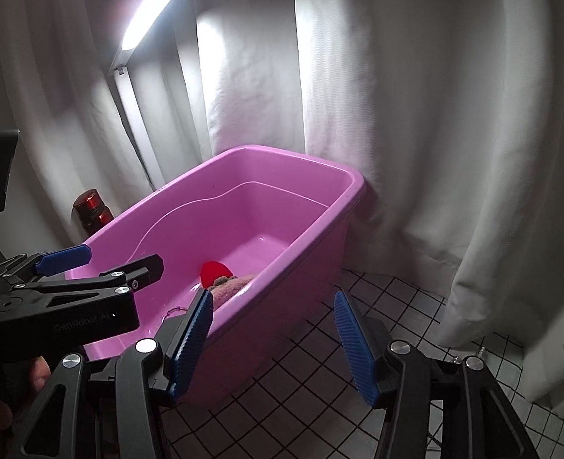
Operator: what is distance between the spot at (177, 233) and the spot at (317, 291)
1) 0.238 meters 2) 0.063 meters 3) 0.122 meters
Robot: 1
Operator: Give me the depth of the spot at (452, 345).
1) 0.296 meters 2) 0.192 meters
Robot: 1
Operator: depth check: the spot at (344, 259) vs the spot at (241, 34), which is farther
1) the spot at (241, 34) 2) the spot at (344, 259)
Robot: 2
